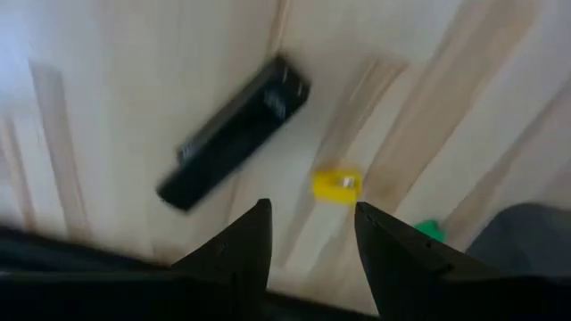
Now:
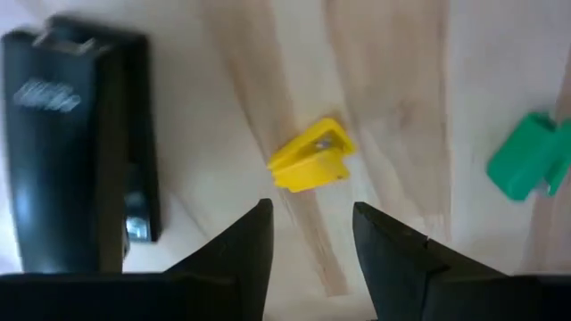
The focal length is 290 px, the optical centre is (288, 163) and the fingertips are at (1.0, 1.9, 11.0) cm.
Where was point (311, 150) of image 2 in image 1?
[341, 183]
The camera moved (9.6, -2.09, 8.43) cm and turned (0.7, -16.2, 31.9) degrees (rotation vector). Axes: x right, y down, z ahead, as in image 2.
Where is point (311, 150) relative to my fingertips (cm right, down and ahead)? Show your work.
In image 1: (341, 183)
Lens distortion: small
Without the rotation = (341, 183) rotated by (-0.7, 16.2, -31.9) degrees = (432, 130)
Parallax in x = 432 - 311 = 121 px
Pixels from centre = 432 - 288 = 144 px
Depth = (focal length × move right - pixels from centre × move ahead) / parallax = (290 × 9.6 - 144 × 8.43) / 121 = (2784 - 1213.92) / 121 = 1570.08 / 121 = 13.0 cm
Right of the camera = (x - centre x) × depth / focal length = (311 - 288) × 13.0 / 290 = 1.0 cm
Down from the camera = (y - centre y) × depth / focal length = (150 - 163) × 13.0 / 290 = -0.6 cm
From the fingertips = (right, down, depth) - fingertips = (1.0, -0.6, 13.0) - (1.0, 1.9, 11.0) = (0.0, -2.5, 2.0) cm
If I closed now, would that point be between the fingertips? no
